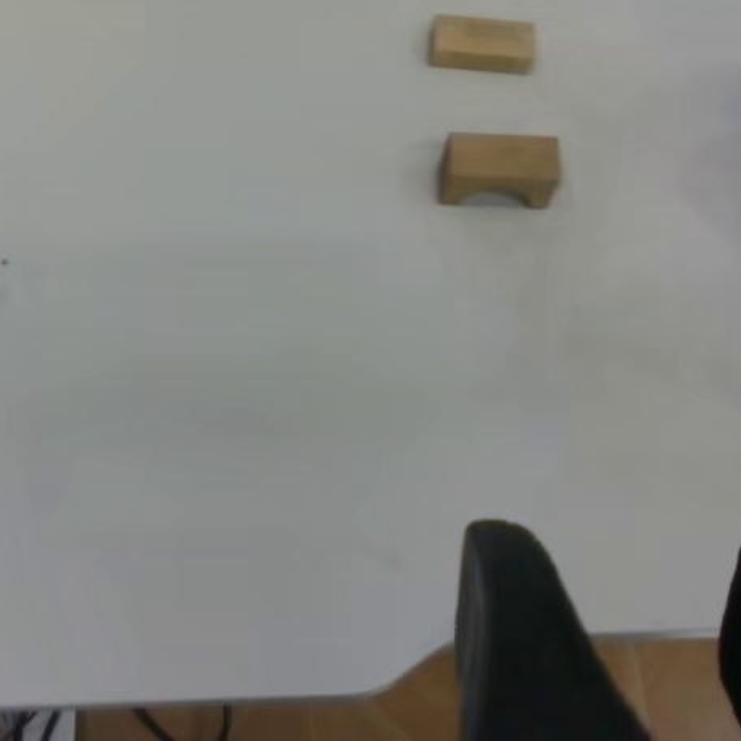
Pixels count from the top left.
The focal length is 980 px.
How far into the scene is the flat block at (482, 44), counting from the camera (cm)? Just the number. 61.1
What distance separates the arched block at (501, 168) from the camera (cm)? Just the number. 55.1
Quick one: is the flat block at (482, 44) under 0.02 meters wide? no
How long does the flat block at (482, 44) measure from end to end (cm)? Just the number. 6.4
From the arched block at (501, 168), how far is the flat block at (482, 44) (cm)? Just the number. 10.6
